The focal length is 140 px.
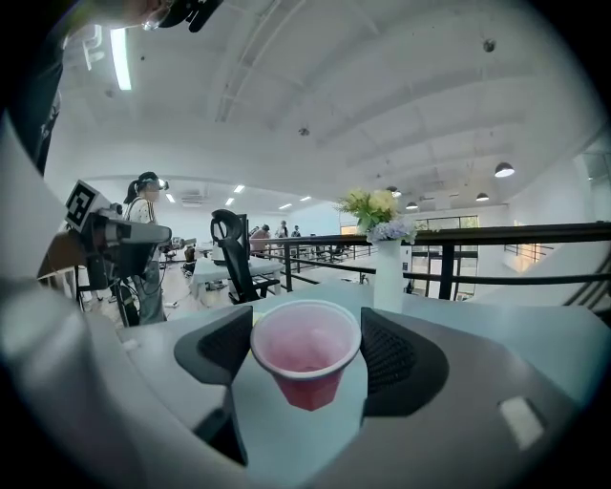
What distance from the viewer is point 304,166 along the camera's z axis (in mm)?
3556

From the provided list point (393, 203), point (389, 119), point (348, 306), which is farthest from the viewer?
point (389, 119)

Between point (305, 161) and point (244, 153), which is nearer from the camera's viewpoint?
point (244, 153)

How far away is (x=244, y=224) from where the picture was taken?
124.6 centimetres

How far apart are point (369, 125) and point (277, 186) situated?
8.896 ft

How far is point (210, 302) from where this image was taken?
84.83 inches

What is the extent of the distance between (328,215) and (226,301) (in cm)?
468.4

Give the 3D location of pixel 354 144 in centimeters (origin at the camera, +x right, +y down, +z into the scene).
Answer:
(135.3, -272.6, 355.0)

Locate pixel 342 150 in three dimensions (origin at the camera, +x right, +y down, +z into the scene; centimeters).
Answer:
(105.2, -269.3, 383.5)

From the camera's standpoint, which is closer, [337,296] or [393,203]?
[393,203]

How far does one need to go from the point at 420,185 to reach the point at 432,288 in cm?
421.2

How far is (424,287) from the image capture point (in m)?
5.173

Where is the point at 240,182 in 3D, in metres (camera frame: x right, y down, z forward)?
(-1.353, -1.178, 2.671)

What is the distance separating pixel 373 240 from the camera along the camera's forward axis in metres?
0.413

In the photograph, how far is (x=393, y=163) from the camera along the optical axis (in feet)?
13.012

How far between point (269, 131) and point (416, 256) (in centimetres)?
744.9

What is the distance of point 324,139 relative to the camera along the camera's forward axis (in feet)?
11.094

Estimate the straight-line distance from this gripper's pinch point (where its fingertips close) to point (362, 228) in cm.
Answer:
40.6

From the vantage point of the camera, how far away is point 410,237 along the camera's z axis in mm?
359

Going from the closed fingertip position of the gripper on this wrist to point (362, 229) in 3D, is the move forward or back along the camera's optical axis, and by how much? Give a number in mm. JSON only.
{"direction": "forward", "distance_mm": 350}

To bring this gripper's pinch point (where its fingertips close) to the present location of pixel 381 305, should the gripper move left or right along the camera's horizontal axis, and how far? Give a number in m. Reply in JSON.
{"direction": "right", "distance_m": 0.246}

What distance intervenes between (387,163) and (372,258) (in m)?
3.452

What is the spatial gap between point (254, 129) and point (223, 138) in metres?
0.720

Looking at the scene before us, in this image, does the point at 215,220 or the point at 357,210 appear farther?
the point at 215,220

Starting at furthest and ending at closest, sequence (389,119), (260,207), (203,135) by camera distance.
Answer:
(260,207), (389,119), (203,135)

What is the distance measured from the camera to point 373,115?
244.1 cm

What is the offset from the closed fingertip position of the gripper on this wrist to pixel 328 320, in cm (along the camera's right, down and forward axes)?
(2.2, 0.2, -1.5)
